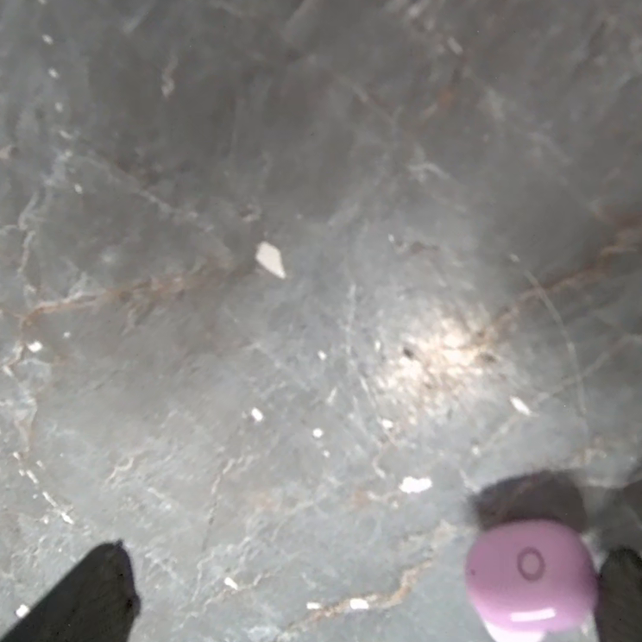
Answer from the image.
Prompt: Width across the lilac earbud near (531, 575), please.
a: 17.6 cm
b: 2.1 cm
c: 4.2 cm
d: 8.6 cm
Response: b: 2.1 cm

Prompt: How far away from the viewer does the lilac earbud near (531, 575) sit?
a: 2.1 cm
b: 9.4 cm
c: 4.4 cm
d: 1.0 cm
Response: b: 9.4 cm

